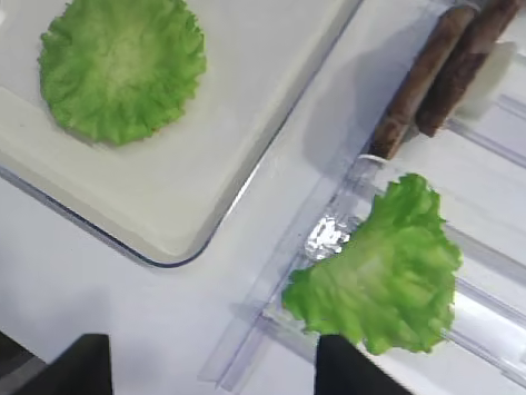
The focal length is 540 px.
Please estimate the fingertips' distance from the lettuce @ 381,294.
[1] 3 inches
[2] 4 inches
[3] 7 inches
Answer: [3]
